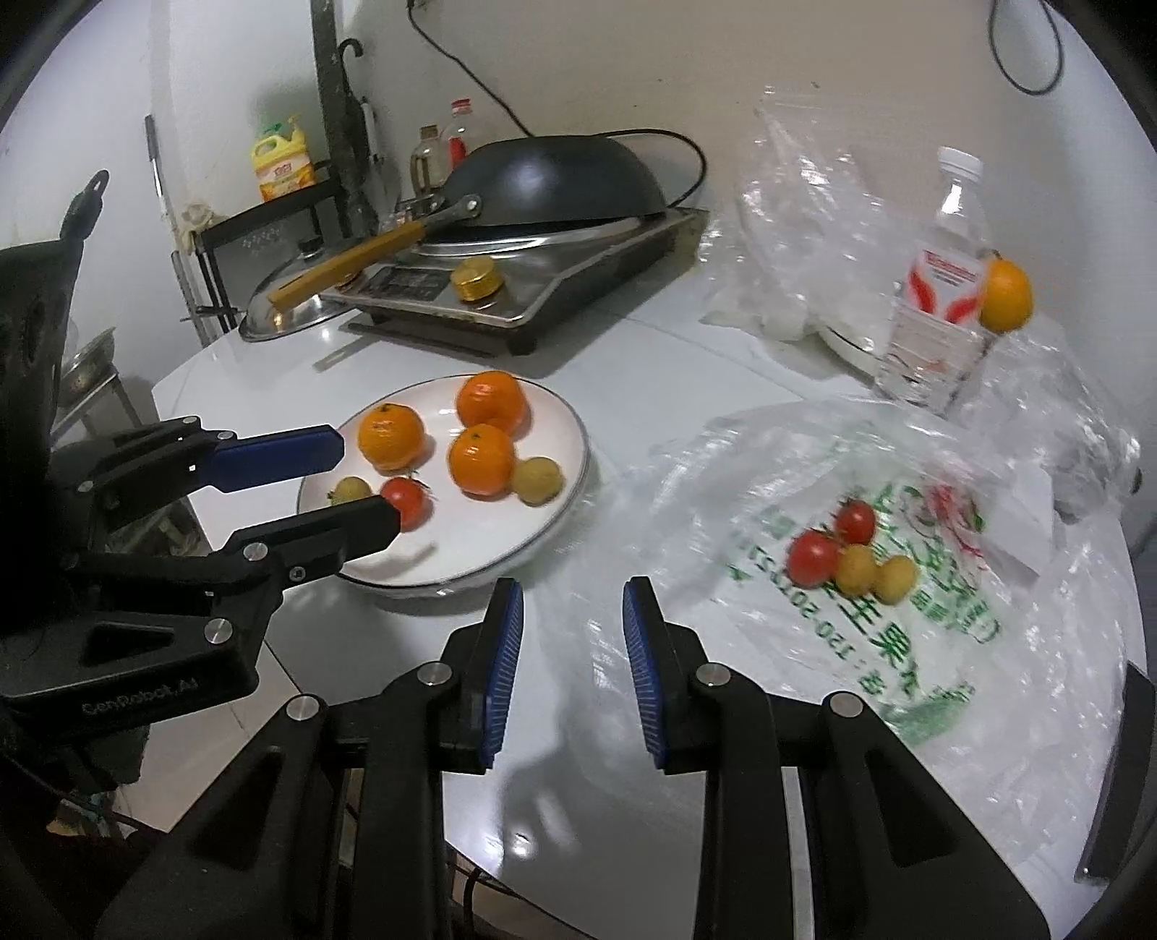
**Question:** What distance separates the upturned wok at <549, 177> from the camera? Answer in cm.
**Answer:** ~40.2 cm.

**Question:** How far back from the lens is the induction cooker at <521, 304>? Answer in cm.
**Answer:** ~31.3 cm.

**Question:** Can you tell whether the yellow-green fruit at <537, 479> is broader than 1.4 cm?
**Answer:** Yes.

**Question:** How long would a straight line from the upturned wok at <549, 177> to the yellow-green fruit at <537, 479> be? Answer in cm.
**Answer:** ~36.1 cm.

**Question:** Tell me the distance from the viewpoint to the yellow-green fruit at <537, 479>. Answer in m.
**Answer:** ~0.238 m.

